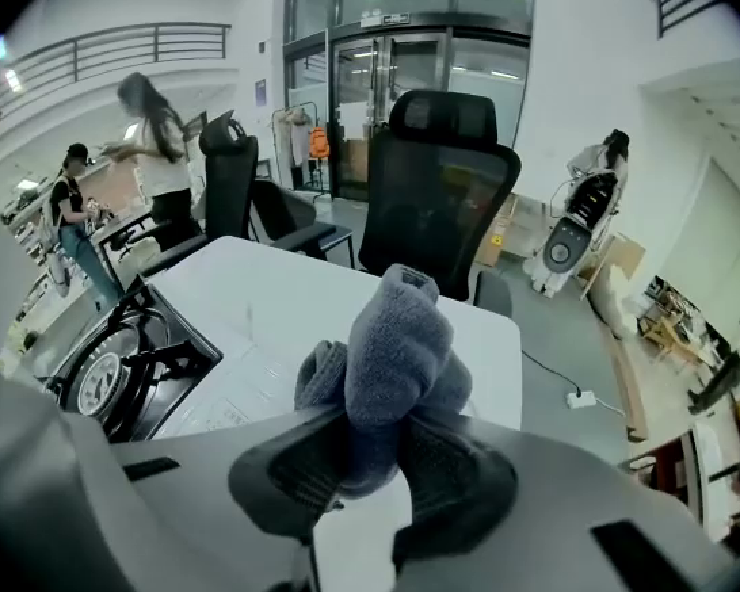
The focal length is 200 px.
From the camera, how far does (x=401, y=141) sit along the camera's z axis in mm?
598

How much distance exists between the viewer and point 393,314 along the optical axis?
0.285 feet

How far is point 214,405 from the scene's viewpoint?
3.94 inches

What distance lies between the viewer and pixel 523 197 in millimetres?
1683

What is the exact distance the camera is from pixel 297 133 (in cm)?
250.5

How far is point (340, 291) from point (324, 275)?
0.05 m

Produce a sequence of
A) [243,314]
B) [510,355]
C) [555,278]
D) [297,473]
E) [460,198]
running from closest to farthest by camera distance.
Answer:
1. [297,473]
2. [510,355]
3. [243,314]
4. [460,198]
5. [555,278]

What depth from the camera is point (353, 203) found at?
3.21 m

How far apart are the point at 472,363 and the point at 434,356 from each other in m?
0.17

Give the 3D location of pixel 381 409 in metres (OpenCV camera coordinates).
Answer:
(0.005, 0.050, 0.083)

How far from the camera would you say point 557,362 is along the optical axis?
3.488 feet

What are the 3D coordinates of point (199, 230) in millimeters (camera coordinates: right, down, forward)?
(-1448, -565, 1433)

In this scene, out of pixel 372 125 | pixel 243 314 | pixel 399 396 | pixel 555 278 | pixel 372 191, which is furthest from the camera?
pixel 372 125

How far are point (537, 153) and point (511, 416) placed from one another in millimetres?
2713

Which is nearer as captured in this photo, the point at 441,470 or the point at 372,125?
the point at 441,470

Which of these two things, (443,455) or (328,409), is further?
(328,409)

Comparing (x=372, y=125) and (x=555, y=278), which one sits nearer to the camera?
(x=555, y=278)

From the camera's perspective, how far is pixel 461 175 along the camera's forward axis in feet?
1.83

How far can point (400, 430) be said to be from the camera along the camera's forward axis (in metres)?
0.09

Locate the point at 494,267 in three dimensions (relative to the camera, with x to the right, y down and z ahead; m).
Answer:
(1.269, -0.303, 1.889)

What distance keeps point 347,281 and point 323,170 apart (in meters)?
3.57

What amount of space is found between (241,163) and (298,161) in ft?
8.90

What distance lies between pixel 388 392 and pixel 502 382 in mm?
193
